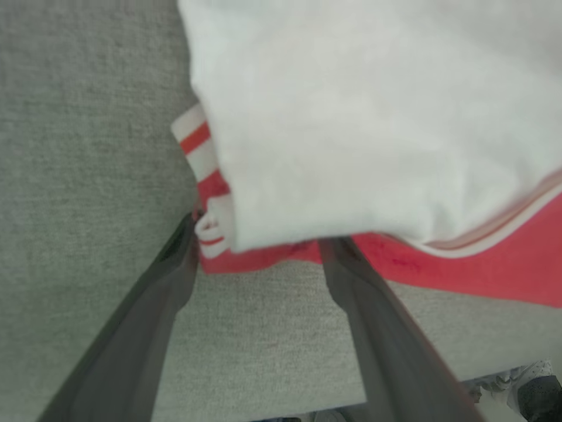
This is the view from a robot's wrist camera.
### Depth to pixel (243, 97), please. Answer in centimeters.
~7.1 centimeters

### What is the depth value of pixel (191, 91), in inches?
~2.7 inches

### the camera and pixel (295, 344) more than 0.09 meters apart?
Yes

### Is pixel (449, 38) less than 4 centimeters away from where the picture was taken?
No

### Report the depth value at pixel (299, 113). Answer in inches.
~3.0 inches

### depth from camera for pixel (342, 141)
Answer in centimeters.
~8.3 centimeters

